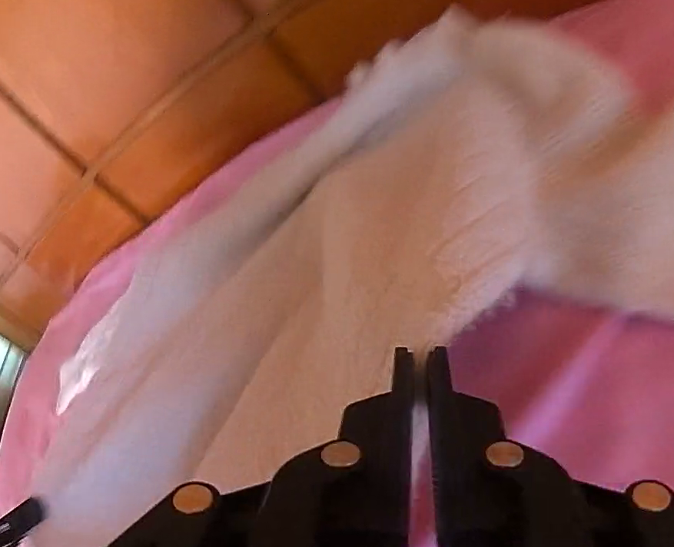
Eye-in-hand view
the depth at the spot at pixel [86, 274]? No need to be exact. 845 mm.
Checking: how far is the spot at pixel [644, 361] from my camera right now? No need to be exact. 180 mm.
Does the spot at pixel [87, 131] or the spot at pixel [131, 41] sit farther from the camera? The spot at pixel [87, 131].
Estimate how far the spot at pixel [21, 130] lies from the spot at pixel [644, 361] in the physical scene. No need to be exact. 803 mm.
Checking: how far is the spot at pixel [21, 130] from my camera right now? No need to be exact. 595 mm.
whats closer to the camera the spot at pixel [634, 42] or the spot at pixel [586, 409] The spot at pixel [586, 409].
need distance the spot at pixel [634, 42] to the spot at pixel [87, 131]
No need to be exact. 677 mm.
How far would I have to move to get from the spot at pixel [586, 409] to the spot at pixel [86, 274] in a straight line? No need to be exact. 899 mm.
